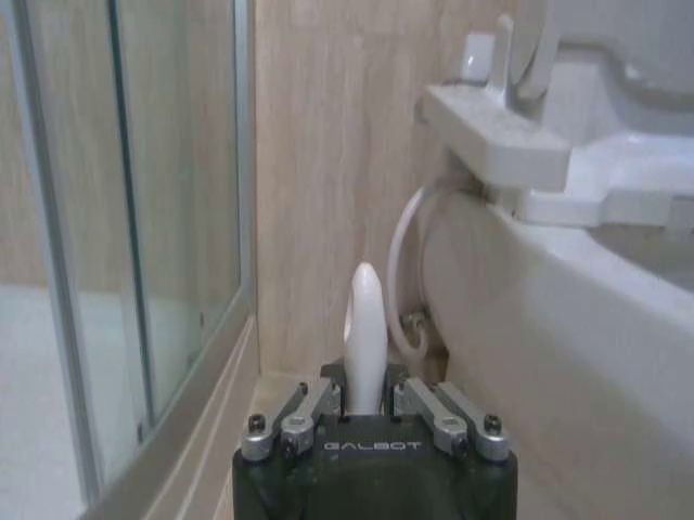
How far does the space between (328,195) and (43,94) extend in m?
0.451

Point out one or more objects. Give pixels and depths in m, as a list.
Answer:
- toilet brush (364,337): 0.179 m

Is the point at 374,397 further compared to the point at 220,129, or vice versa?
the point at 220,129

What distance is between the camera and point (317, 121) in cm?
65.9

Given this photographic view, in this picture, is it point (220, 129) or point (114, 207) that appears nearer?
point (114, 207)

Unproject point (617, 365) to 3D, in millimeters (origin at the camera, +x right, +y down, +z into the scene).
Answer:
(182, 51, 234)

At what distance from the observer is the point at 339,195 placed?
0.680 m

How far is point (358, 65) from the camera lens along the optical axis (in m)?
0.648

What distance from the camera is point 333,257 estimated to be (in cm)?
69.8

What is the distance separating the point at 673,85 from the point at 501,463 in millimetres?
396

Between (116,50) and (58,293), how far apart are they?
0.595 feet

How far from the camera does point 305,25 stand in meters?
0.635

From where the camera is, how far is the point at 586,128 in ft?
1.151

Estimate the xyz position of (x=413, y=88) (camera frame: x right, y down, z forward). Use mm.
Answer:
(123, -248, 659)

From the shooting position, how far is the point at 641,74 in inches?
13.43

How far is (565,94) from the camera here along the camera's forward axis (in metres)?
0.346

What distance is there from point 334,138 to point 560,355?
0.492m
